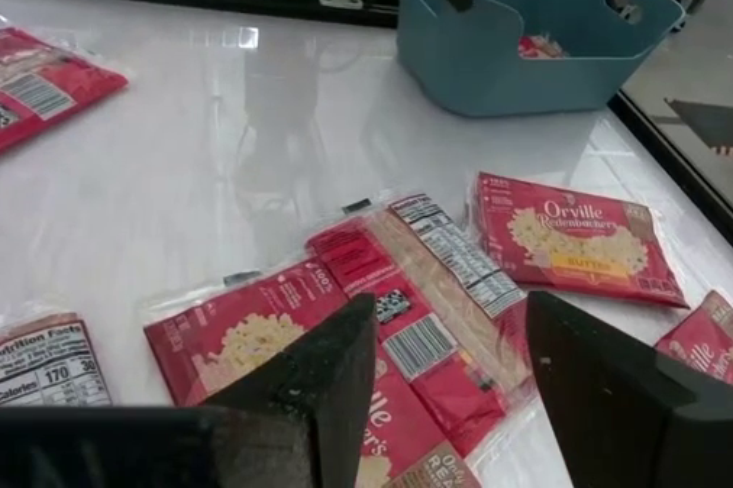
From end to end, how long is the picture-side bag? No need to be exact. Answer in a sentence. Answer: The actual length of the picture-side bag is close to 158 mm.
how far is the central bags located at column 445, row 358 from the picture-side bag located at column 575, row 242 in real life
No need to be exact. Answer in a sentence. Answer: From the picture-side bag to the central bags it is 153 mm.
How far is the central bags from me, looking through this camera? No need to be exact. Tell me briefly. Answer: The depth of the central bags is 266 mm.
